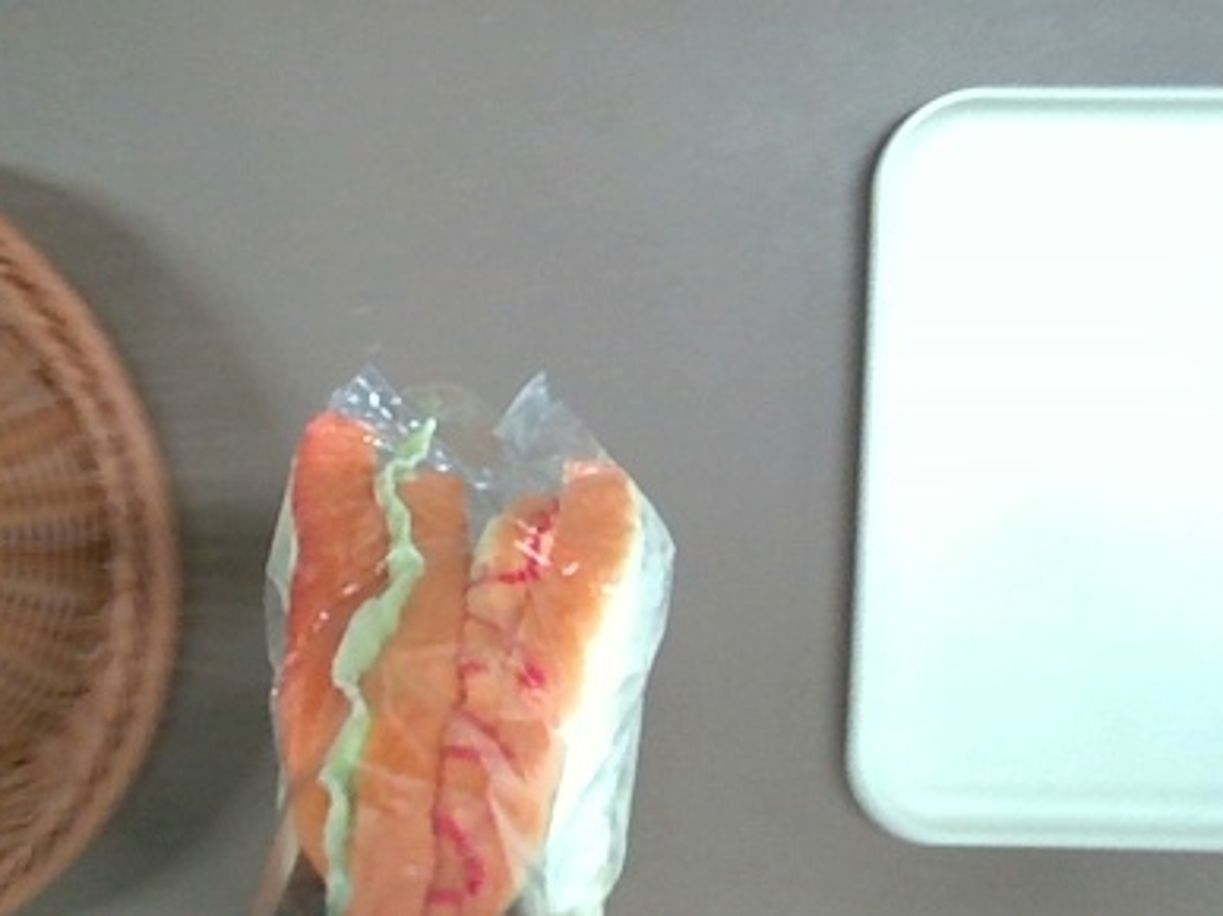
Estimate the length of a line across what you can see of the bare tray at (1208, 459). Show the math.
Physical size: about 27.0 cm
Opposite edges: (1185, 90), (1185, 848)
Apparent size = 848 - 90 = 758 px
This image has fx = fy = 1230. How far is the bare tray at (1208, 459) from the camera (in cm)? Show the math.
Distance from the camera = focal length * physical size / apparent size = 1230 * 27.0 / 758 = 43.8 cm
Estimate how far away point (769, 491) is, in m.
0.44
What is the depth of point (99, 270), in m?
0.44
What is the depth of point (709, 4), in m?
0.42
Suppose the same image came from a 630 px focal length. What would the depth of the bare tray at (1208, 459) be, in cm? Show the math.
Distance from the camera = focal length * physical size / apparent size = 630 * 27.0 / 758 = 22.4 cm
